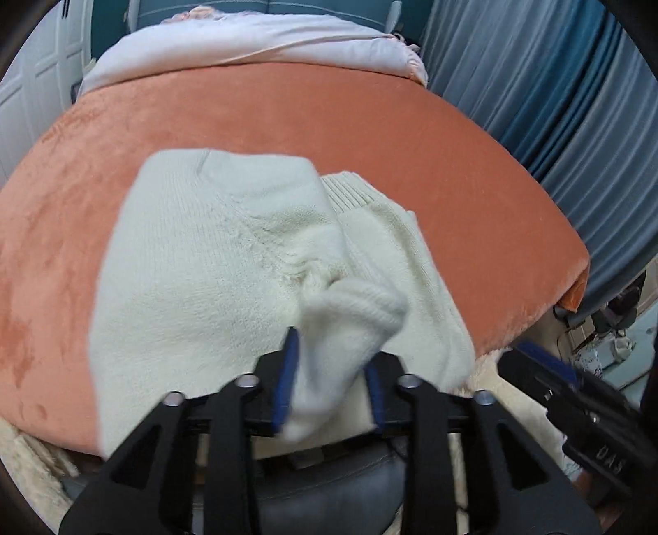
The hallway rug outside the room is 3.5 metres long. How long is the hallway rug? The hallway rug is 3.5 metres long.
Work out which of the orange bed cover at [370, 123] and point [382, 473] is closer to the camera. Point [382, 473]
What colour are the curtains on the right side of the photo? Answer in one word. Blue
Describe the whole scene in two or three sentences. Black gripper jaws with blue pads are at a pale knitted garment lying on a bed with an orange cover. White bedding is bunched at the far end of the bed, and long curtains hang on the right. Part of another black gripper shows at the right edge.
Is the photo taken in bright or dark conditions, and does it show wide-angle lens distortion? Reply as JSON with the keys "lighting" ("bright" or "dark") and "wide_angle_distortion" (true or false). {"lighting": "bright", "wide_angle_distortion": true}
